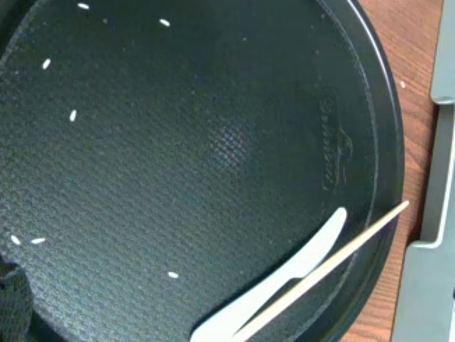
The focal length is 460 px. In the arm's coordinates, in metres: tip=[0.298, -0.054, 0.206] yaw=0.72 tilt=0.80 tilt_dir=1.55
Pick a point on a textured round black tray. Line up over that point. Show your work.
Textured round black tray: at (175, 119)
Where the gripper would land: (40, 211)
Gap right in the image ≈ 0.085 m
Gap up in the image ≈ 0.062 m
Image right, in the arm's axes = (cos(yaw), sin(yaw)) = (cos(0.72), sin(0.72)) = (0.752, 0.659)
Image up, in the arm's axes = (-sin(yaw), cos(yaw)) = (-0.659, 0.752)
Move = gap right * image right + gap up * image up = 0.085 * (0.752, 0.659) + 0.062 * (-0.659, 0.752) = (0.023, 0.103) m
New position = tip + move = (0.298, -0.054) + (0.023, 0.103) = (0.321, 0.049) m
Distance to move = sqrt(0.023^2 + 0.103^2) = 0.106 m
Lined up already (within 0.02 m)? 0.106 >= 0.02, so no
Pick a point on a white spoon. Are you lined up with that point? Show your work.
White spoon: at (221, 325)
Where the gripper would land: (40, 211)
Gap right in the image ≈ 0.122 m
Gap up in the image ≈ -0.085 m
Image right, in the arm's axes = (cos(yaw), sin(yaw)) = (cos(0.72), sin(0.72)) = (0.752, 0.659)
Image up, in the arm's axes = (-sin(yaw), cos(yaw)) = (-0.659, 0.752)
Move = gap right * image right + gap up * image up = 0.122 * (0.752, 0.659) + (-0.085) * (-0.659, 0.752) = (0.148, 0.016) m
New position = tip + move = (0.298, -0.054) + (0.148, 0.016) = (0.446, -0.038) m
Distance to move = sqrt(0.148^2 + 0.016^2) = 0.149 m
Lined up (within 0.02 m)? 0.149 >= 0.02, so no
